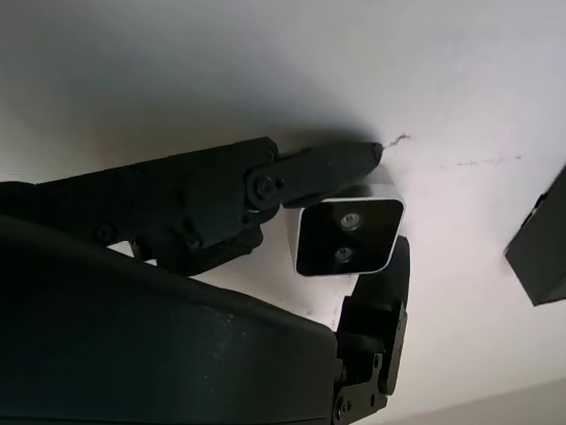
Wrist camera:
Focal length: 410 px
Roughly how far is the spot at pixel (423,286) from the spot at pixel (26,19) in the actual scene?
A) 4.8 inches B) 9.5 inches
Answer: B) 9.5 inches
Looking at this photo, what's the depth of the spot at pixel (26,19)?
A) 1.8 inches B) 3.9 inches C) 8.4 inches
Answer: B) 3.9 inches
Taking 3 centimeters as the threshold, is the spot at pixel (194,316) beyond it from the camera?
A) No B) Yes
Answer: B) Yes
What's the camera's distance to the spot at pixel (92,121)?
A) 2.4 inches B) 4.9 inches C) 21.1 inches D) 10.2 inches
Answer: B) 4.9 inches
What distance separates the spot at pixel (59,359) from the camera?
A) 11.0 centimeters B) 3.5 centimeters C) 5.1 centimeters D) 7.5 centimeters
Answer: C) 5.1 centimeters
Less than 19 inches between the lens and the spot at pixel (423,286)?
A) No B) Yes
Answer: B) Yes
